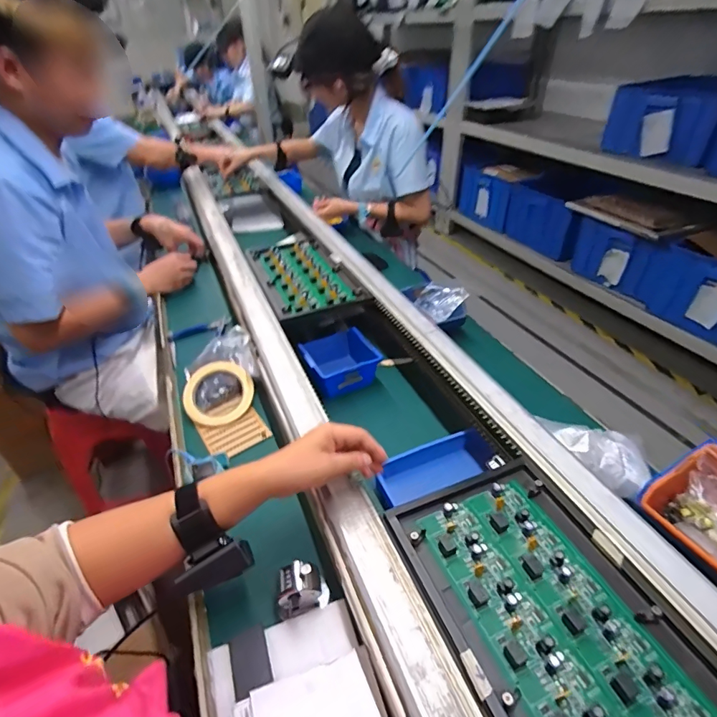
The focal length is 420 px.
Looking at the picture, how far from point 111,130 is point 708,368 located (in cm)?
261.8

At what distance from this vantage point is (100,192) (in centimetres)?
165.1

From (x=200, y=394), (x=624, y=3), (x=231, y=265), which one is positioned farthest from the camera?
(x=624, y=3)

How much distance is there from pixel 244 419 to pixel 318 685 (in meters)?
0.372

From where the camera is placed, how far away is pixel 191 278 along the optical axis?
41.20 inches

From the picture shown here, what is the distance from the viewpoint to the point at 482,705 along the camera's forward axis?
331 mm

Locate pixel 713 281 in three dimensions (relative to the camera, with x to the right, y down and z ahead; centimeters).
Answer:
(143.7, -31.6, 177.2)

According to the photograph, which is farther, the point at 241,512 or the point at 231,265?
the point at 231,265

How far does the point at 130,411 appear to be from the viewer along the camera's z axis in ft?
3.177

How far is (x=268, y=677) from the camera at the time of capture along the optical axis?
376mm

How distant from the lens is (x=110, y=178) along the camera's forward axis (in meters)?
1.604

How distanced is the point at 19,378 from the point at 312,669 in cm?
94.0

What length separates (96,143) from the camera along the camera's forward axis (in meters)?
1.467

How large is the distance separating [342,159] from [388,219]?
33.1cm

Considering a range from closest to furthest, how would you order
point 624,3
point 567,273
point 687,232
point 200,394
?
point 200,394
point 624,3
point 687,232
point 567,273

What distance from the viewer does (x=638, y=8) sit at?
171.4cm

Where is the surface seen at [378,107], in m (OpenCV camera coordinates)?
(0.055, -0.711, 1.191)

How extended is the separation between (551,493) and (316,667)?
30.1 cm

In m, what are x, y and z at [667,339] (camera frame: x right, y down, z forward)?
(1.459, -0.094, 2.070)

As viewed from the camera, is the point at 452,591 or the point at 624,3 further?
the point at 624,3

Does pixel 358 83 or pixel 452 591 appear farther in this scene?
pixel 358 83

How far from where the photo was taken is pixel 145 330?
101.9 cm

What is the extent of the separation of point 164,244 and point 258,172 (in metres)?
0.728
